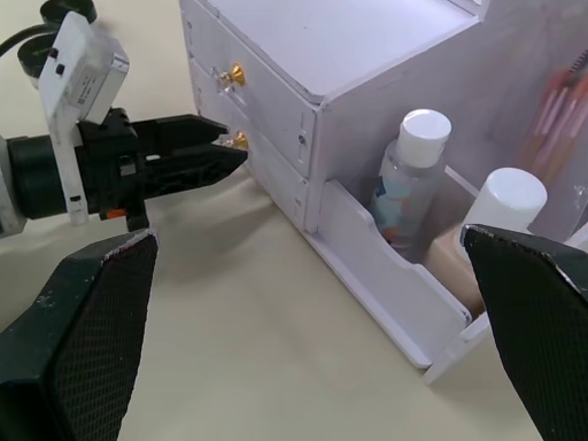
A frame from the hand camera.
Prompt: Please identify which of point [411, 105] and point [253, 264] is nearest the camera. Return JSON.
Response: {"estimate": "point [411, 105]"}

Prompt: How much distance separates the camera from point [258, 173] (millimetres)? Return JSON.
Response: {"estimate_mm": 315}

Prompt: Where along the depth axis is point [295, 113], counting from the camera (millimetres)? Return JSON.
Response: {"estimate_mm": 233}

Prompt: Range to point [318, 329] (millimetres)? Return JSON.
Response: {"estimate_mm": 274}

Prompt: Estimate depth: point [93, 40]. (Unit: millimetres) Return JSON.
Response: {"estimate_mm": 199}

